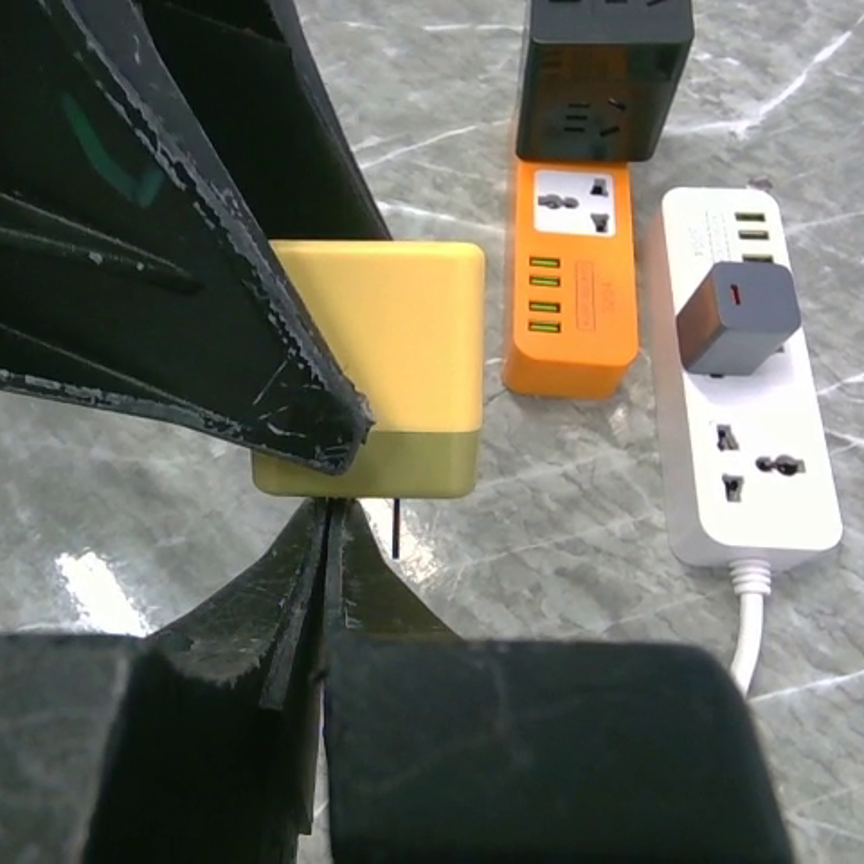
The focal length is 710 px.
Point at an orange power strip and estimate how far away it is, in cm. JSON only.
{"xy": [571, 305], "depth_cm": 28.4}
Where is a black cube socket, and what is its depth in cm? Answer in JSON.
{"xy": [603, 62], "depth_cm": 26.3}
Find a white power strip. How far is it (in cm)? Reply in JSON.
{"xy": [751, 513], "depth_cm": 24.7}
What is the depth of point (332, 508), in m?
0.137
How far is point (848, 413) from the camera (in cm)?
29.3
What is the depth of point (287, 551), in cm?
11.1
